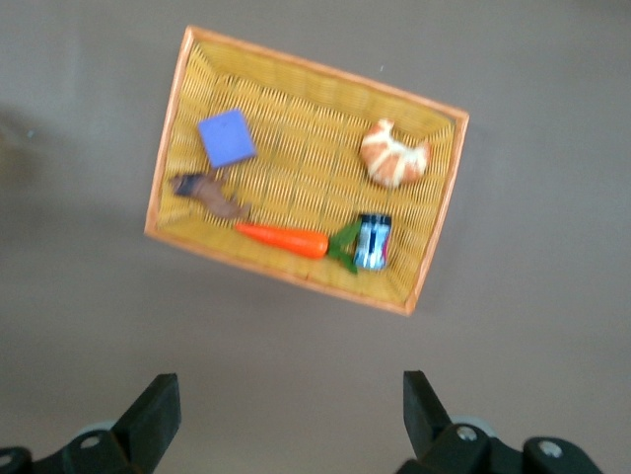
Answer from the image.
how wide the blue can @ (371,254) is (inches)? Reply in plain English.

The width across the blue can @ (371,254) works out to 1.7 in.

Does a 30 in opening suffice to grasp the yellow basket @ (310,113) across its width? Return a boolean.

True

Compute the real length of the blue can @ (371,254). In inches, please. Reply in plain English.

A ruler laid along the blue can @ (371,254) would read about 3.1 in.

